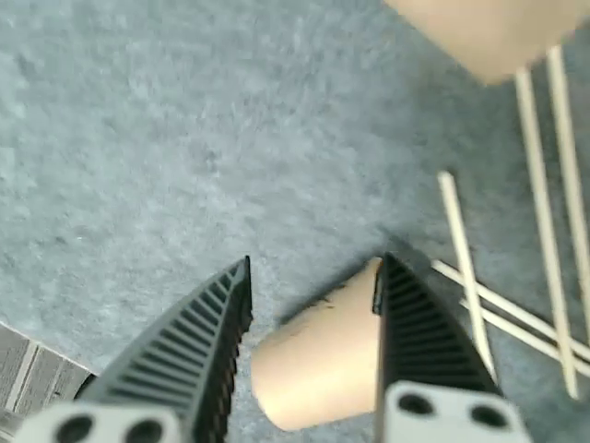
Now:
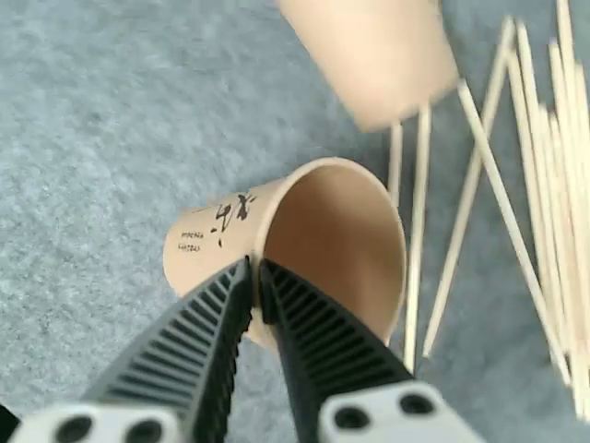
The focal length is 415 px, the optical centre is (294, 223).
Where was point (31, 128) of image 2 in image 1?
[160, 183]
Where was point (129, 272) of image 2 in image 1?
[279, 292]
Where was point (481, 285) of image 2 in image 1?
out of view
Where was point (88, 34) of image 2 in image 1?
[185, 80]
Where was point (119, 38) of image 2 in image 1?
[213, 74]
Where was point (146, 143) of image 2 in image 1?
[263, 166]
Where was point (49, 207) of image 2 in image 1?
[193, 250]
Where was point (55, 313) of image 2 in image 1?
hidden
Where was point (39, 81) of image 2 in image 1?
[154, 138]
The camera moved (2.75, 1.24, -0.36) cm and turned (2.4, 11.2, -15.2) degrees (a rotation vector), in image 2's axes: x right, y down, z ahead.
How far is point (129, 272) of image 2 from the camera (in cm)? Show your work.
Match in image 1: (279, 292)
Lens distortion: small
With the camera's turn undone = (279, 292) rotated by (-2.4, -11.2, 15.2) degrees = (176, 295)
Disparity in x = 176 - 129 = 47 px
Pixels from centre = 176 - 294 = -118 px
Depth = (focal length * move right - pixels from centre * move ahead) / disparity = (415 * 2.75 - (-118) * (-0.36)) / 47 = (1141.25 - 42.48) / 47 = 1098.77 / 47 = 23.4 cm
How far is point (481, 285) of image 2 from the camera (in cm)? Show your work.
Match in image 1: out of view, so can't triangulate
Estimated depth: about 25.4 cm
